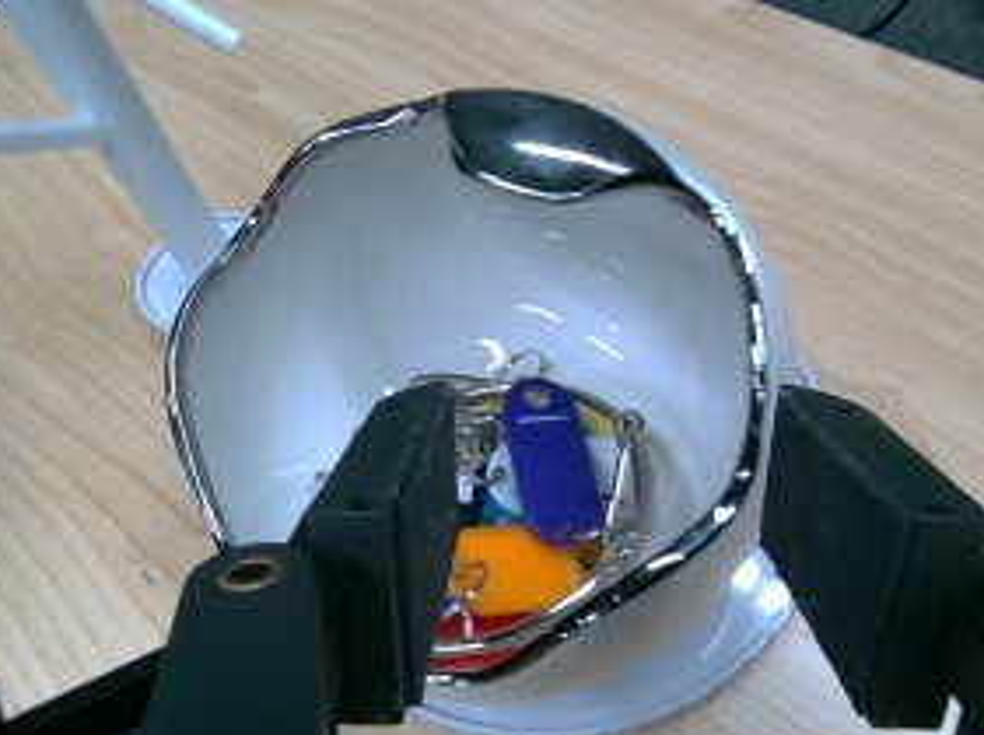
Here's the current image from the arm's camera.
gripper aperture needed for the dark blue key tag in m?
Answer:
0.020
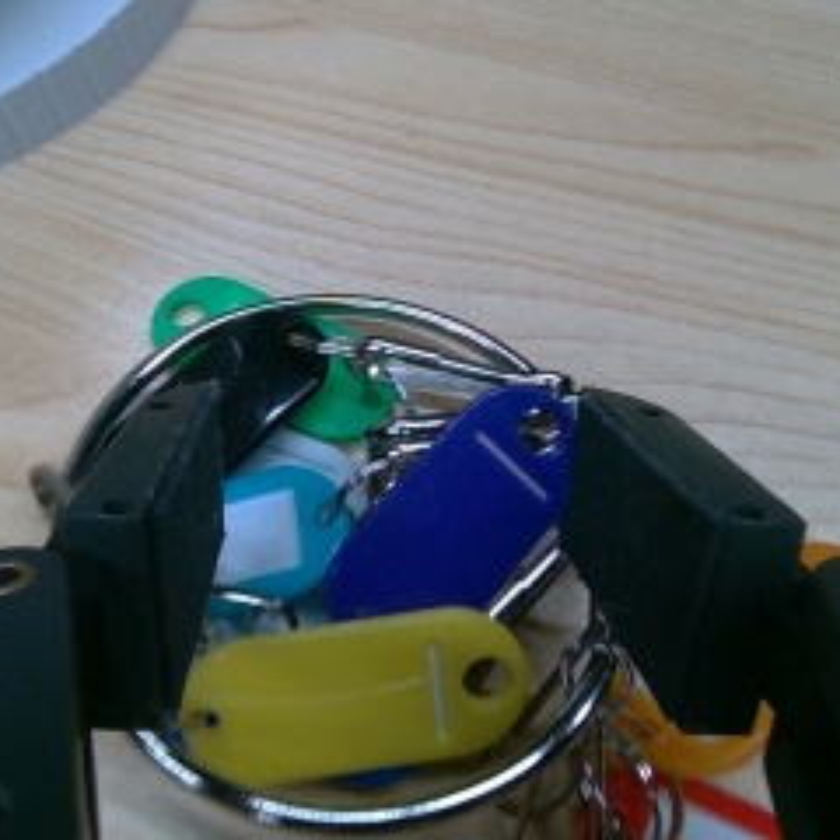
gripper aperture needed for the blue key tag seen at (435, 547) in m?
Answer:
0.020
